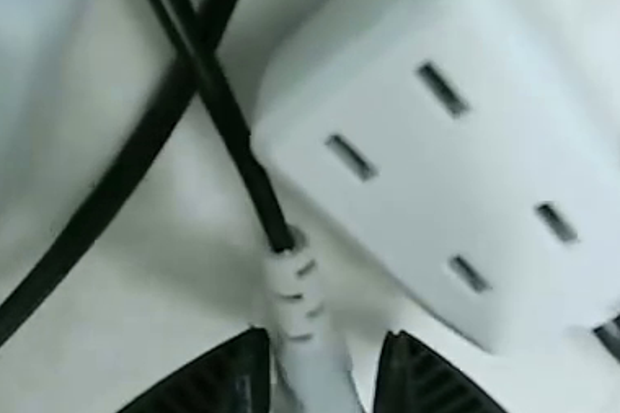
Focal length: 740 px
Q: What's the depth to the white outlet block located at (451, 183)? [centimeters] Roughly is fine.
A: 9 cm
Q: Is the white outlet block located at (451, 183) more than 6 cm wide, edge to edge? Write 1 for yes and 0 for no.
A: 0
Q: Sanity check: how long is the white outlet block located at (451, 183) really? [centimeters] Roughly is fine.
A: 5 cm
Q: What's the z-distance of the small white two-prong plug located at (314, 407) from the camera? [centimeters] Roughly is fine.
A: 12 cm
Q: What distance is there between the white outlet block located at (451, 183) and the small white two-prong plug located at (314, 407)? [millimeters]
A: 51 mm
